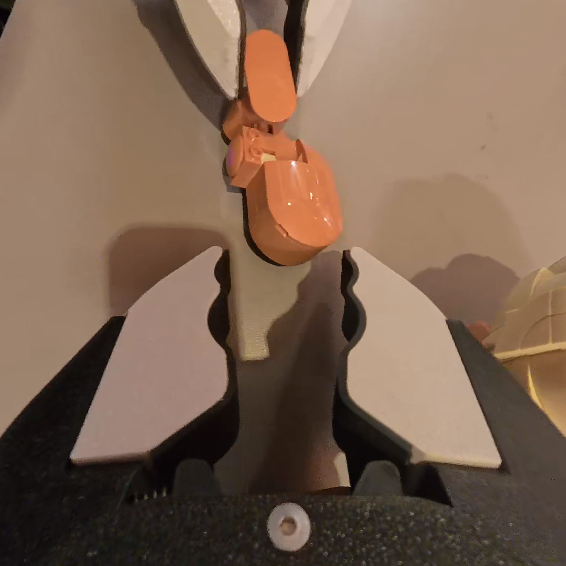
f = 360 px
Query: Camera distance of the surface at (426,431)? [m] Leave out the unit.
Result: 0.067
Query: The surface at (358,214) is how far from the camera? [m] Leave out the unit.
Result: 0.164
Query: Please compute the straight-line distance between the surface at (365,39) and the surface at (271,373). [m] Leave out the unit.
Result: 0.171
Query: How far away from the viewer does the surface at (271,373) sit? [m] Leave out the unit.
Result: 0.145
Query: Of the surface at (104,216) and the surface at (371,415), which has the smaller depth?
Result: surface at (371,415)
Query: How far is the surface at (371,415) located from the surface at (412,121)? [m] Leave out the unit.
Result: 0.159
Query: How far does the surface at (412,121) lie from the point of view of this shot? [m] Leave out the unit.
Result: 0.178
